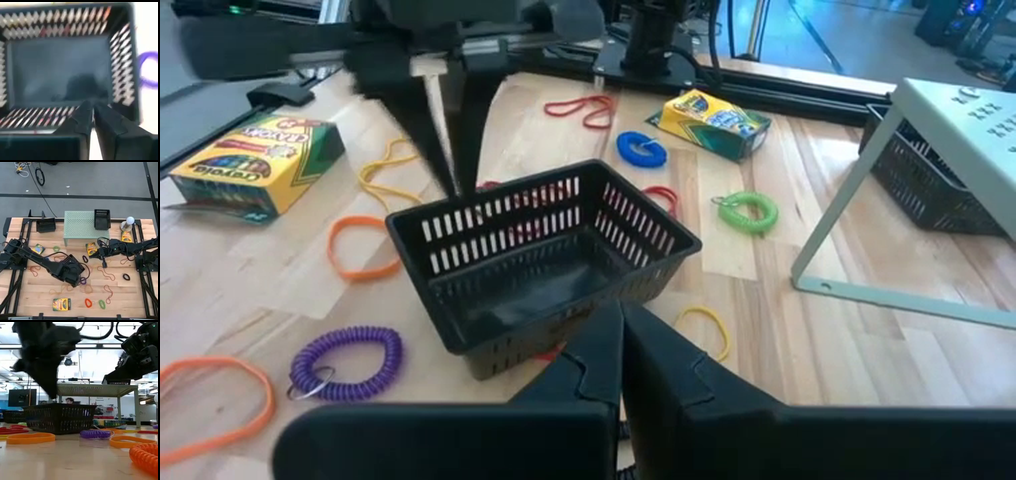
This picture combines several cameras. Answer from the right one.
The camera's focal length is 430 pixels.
The green coil at (746,211) is roughly 5.1 cm across.
The range from the camera to the purple coil at (347,362) is 24.0 cm.
Out of the black slatted basket at (541,266) and the green coil at (746,211), the one further from the camera is the green coil.
The real-world distance between the green coil at (746,211) and the blue coil at (643,147) is approximately 12.2 cm.
The actual distance between the black slatted basket at (541,266) and the purple coil at (347,362) is close to 13.3 cm.
